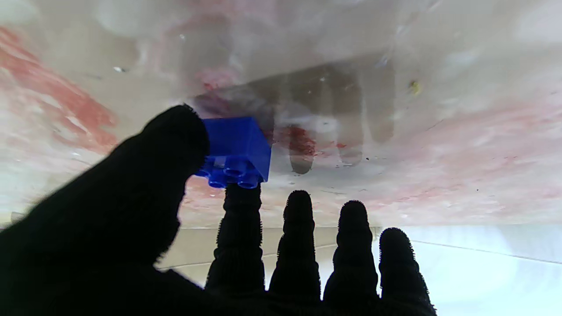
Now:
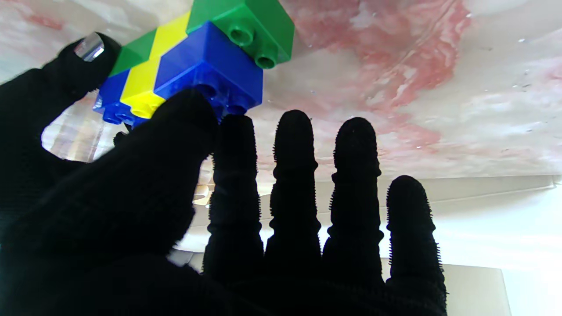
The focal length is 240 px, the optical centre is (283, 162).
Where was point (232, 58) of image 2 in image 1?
moved
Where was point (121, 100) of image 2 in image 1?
moved
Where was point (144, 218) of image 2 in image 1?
on the gripper
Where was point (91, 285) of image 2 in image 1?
on the gripper
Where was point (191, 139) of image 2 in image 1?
on the gripper
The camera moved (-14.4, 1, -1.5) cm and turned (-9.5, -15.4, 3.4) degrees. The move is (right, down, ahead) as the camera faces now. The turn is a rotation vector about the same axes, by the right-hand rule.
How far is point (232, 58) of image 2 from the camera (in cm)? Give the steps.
Match in image 1: it moved, so can't triangulate
Depth ≈ 9.9 cm
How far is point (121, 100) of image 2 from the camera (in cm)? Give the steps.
Match in image 1: it moved, so can't triangulate
Depth ≈ 11.8 cm
